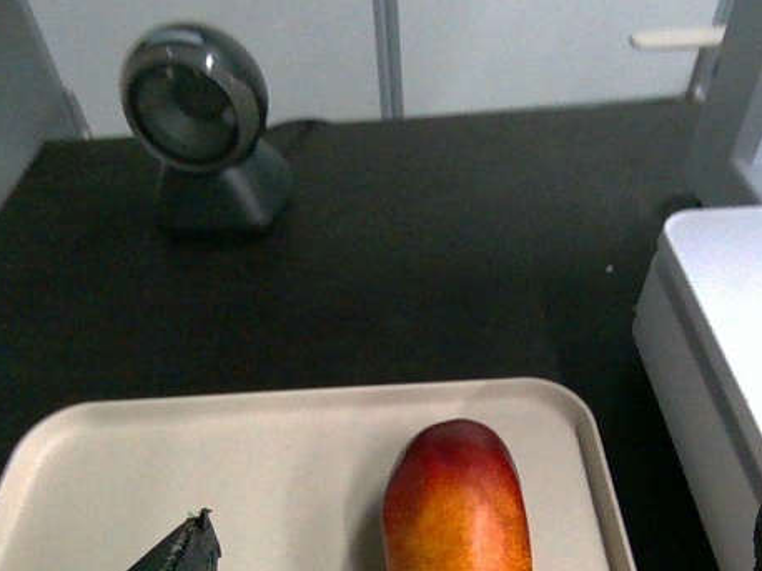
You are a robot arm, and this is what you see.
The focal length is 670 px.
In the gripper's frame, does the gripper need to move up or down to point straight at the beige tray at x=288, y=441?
down
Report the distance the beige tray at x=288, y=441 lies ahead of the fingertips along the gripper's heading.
about 212 millimetres
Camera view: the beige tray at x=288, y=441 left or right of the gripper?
left
